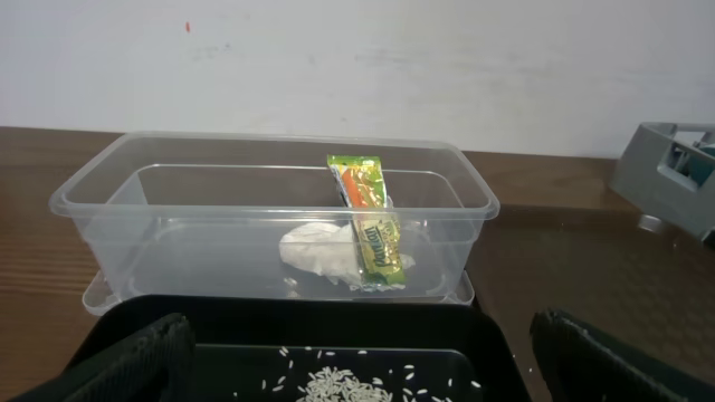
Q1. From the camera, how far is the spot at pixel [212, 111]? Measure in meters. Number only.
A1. 0.578

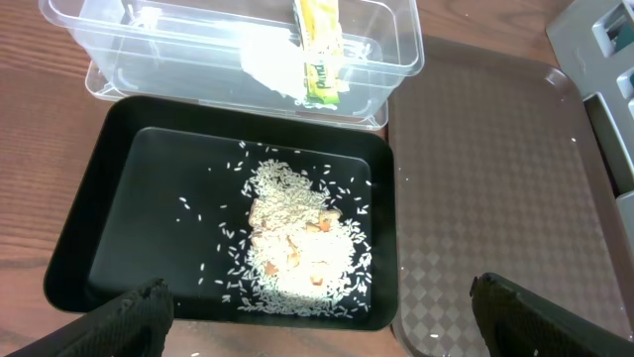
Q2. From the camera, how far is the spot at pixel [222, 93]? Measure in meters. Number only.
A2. 0.334

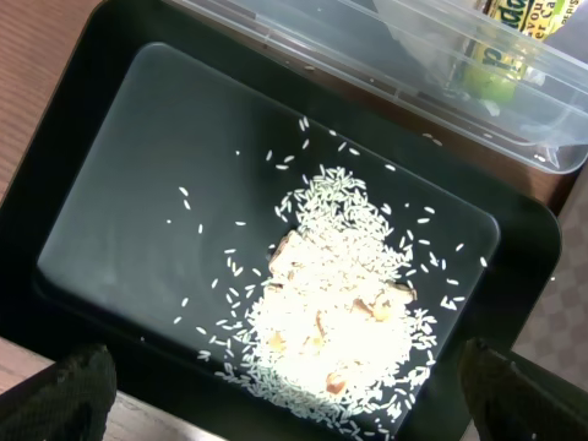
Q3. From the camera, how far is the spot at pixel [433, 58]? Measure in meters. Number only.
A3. 0.203

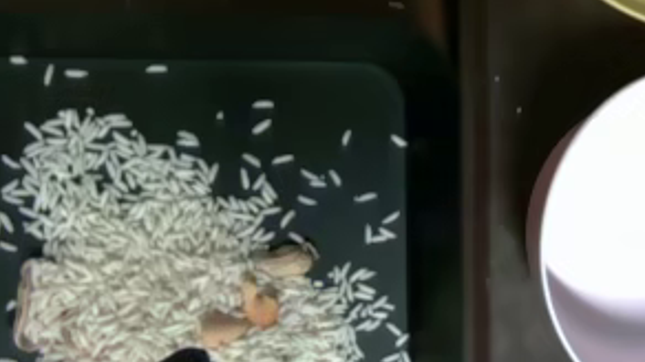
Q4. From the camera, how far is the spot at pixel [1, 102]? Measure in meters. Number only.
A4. 0.246

